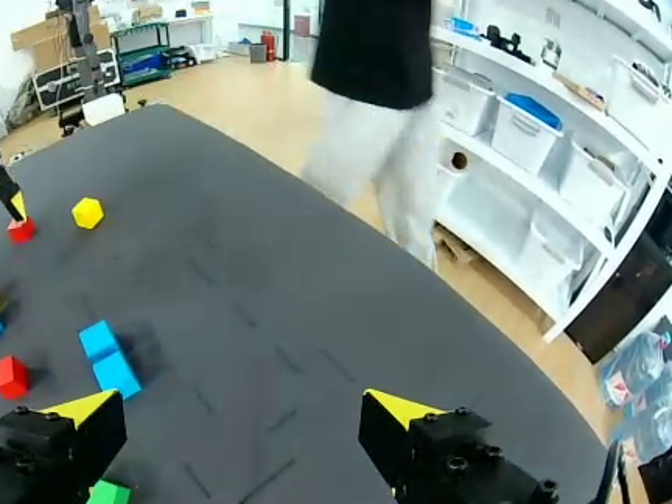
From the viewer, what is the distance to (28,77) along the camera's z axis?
2.09m

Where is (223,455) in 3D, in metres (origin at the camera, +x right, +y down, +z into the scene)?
(-0.082, 0.163, 0.215)

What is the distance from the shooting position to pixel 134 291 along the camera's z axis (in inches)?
12.08

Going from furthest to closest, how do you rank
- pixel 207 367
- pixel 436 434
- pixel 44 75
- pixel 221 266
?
pixel 44 75 > pixel 221 266 > pixel 207 367 > pixel 436 434

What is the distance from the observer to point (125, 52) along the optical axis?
2.81m

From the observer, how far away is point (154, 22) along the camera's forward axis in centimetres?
276.2

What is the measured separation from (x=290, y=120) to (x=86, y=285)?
233.3cm

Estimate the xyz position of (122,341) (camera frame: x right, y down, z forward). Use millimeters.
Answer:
(-205, 87, 263)

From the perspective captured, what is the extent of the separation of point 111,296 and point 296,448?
25.3 centimetres

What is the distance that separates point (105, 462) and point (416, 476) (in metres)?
0.09

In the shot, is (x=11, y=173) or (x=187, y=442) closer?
(x=187, y=442)

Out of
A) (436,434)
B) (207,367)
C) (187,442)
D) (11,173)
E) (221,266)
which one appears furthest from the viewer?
(11,173)

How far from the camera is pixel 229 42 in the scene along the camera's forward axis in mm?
3752

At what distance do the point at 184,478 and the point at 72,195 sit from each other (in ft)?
1.54

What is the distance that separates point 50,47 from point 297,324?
3.94 m

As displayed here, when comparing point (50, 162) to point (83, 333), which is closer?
point (83, 333)

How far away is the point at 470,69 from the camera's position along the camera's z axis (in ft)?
4.77

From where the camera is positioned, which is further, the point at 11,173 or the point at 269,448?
the point at 11,173

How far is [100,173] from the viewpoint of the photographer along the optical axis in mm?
454

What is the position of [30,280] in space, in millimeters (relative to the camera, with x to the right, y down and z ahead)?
(-377, 28, 280)

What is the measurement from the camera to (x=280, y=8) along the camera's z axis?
127.14 inches

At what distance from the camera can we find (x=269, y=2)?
3229 millimetres

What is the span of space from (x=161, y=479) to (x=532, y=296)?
150.8 centimetres
